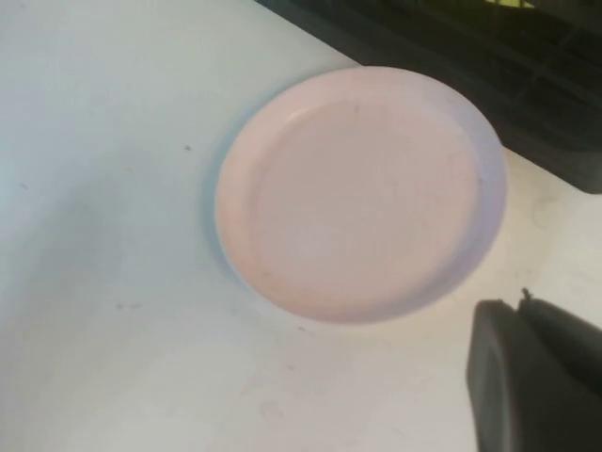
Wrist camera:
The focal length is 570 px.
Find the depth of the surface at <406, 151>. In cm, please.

roughly 39.7 centimetres

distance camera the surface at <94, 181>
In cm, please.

roughly 44.3 centimetres

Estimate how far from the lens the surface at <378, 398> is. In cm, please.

roughly 33.4 centimetres

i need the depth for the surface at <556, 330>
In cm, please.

roughly 9.9 centimetres

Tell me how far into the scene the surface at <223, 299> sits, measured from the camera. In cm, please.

roughly 38.0 centimetres

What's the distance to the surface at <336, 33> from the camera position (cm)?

roughly 44.2 centimetres

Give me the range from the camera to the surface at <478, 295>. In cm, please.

roughly 34.8 centimetres

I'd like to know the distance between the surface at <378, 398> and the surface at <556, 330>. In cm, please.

roughly 24.9 centimetres

